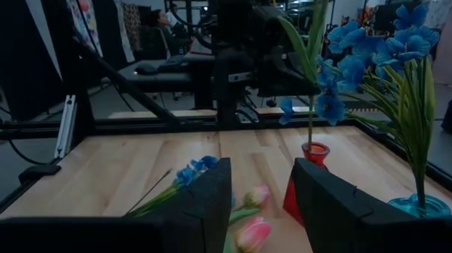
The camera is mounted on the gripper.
Q1. Estimate the gripper-frame move that brings the fingertips to the teal vase seen at 436,210. Reply in plain English.
A1. The move is 17.9 cm right, 10.4 cm down and 9.6 cm forward.

Q2. How much does the wrist need to advance for the fingertips to be even with the red vase seen at 315,155? Reply in plain English.
A2. Around 19.1 cm forward.

Q3. What's the approach distance from the fingertips to the stem seen at 311,98? Reply in plain English.
A3. About 20.0 cm, forward only.

Q4. is the gripper right of the stem seen at 311,98
(Y/N)
A4. N.

